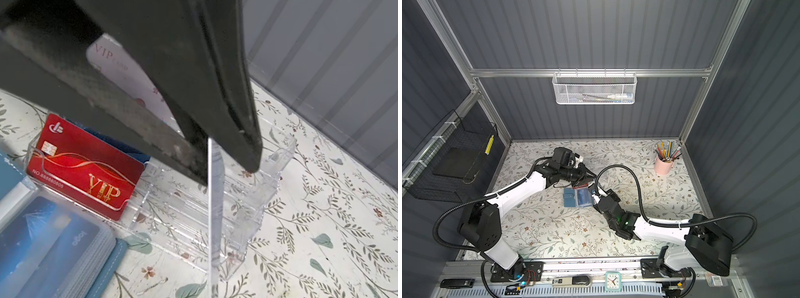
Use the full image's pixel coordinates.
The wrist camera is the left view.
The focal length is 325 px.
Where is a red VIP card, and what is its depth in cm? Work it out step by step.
Position in the image: (88, 175)
Opposite edges: (36, 142), (132, 195)
Apparent span = √((132 − 36)² + (195 − 142)²) = 110 px
Real span ≈ 8.7 cm
Depth = focal length × real span ÷ apparent span = 325 × 8.7 ÷ 110 = 25.7 cm
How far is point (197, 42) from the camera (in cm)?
6.6
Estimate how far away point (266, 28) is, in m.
0.543
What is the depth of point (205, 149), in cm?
12.1
